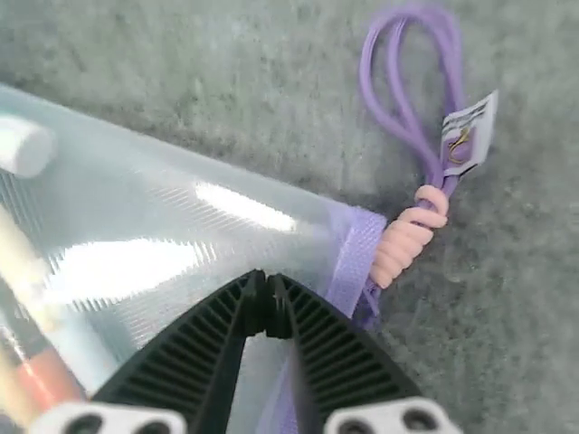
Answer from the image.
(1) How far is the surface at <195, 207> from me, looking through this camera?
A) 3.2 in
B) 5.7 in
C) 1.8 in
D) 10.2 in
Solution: B)
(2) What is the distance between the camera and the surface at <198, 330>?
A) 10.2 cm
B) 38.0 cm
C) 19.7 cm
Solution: A)
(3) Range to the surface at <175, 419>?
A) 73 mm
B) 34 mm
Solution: A)
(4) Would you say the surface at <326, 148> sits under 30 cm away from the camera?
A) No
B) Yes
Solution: B)
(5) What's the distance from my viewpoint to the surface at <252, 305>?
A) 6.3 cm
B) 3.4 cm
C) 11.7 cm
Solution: C)
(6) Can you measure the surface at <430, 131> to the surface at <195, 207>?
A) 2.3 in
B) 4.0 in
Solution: B)
